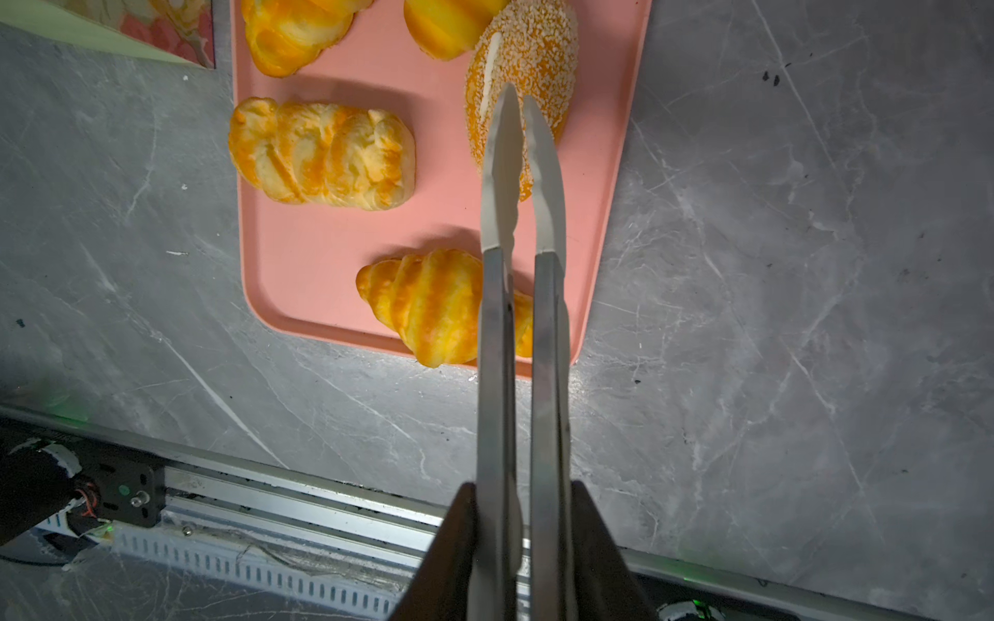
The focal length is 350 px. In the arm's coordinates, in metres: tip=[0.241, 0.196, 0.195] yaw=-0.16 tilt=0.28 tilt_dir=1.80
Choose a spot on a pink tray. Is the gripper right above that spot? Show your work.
Pink tray: at (308, 247)
Where the gripper would land: (516, 499)
Error right in the image ≈ -0.182 m
Error up in the image ≈ 0.051 m
Image right, in the arm's axes = (cos(yaw), sin(yaw)) = (cos(-0.16), sin(-0.16)) = (0.987, -0.159)
Image up, in the arm's axes = (-sin(yaw), cos(yaw)) = (0.159, 0.987)
Move = error right · image right + error up · image up = -0.182 · (0.987, -0.159) + 0.051 · (0.159, 0.987) = (-0.172, 0.079) m
New position = tip + move = (0.241, 0.196) + (-0.172, 0.079) = (0.069, 0.275) m
Length of the move = √((-0.172)² + 0.079²) = 0.189 m
Lined up (within 0.02 m)? 0.189 ≥ 0.02, so no
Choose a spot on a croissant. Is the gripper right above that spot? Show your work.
Croissant: at (329, 153)
Where the gripper would land: (516, 499)
Error right in the image ≈ -0.128 m
Error up in the image ≈ 0.106 m
Image right, in the arm's axes = (cos(yaw), sin(yaw)) = (cos(-0.16), sin(-0.16)) = (0.987, -0.159)
Image up, in the arm's axes = (-sin(yaw), cos(yaw)) = (0.159, 0.987)
Move = error right · image right + error up · image up = -0.128 · (0.987, -0.159) + 0.106 · (0.159, 0.987) = (-0.109, 0.125) m
New position = tip + move = (0.241, 0.196) + (-0.109, 0.125) = (0.132, 0.321) m
Length of the move = √((-0.109)² + 0.125²) = 0.166 m
Lined up (within 0.02 m)? 0.166 ≥ 0.02, so no
